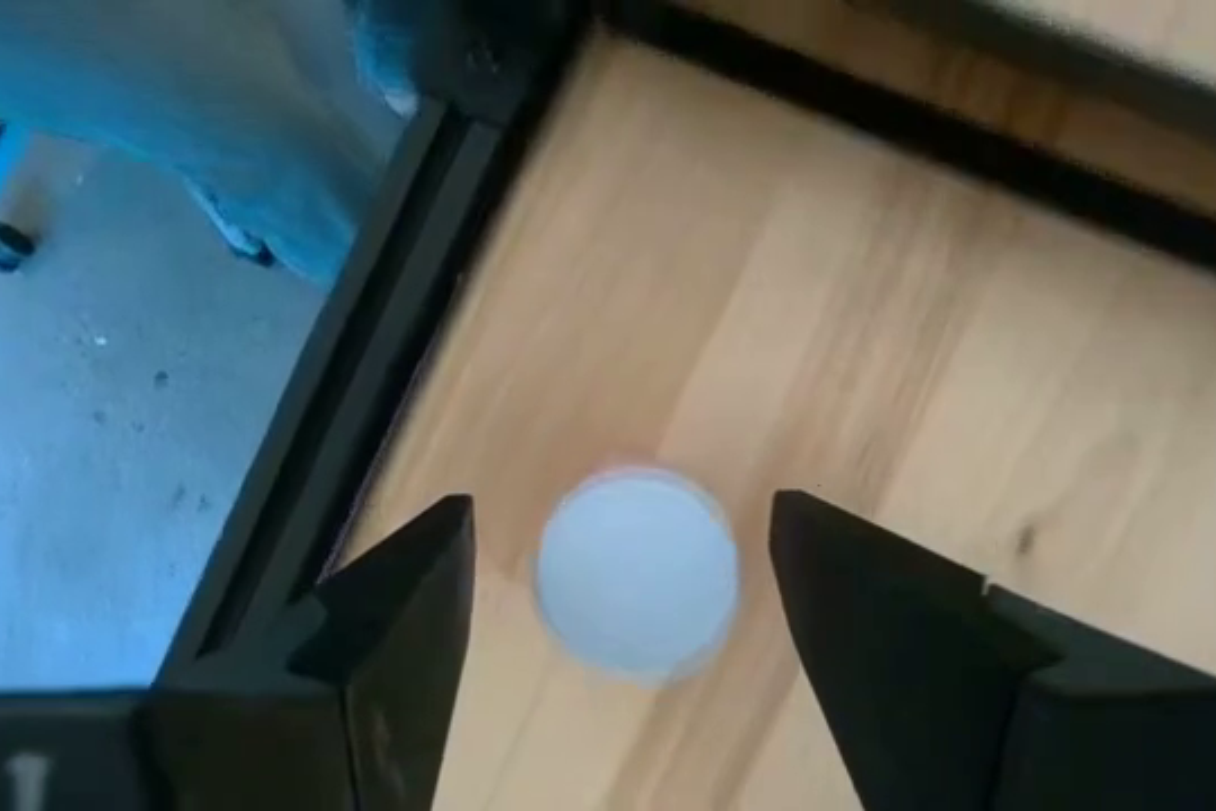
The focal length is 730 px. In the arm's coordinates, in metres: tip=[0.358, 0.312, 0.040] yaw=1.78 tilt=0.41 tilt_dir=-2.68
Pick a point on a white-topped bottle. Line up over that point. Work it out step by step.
White-topped bottle: pixel (636, 571)
Going straight down, the gripper lands at: (638, 525)
Error right in the image ≈ 0.000 m
Error up in the image ≈ -0.004 m
Image right, in the arm's axes = (cos(yaw), sin(yaw)) = (cos(1.78), sin(1.78)) = (-0.208, 0.978)
Image up, in the arm's axes = (-sin(yaw), cos(yaw)) = (-0.978, -0.208)
Move = error right × image right + error up × image up = 0.000 × (-0.208, 0.978) + (-0.004) × (-0.978, -0.208) = (0.004, 0.001) m
Goal = tip + move = (0.358, 0.312) + (0.004, 0.001) = (0.362, 0.313) m
Length of the move = √(0.004² + 0.001²) = 0.004 m
Already lined up (within 0.02 m)? 0.004 < 0.02, so yes
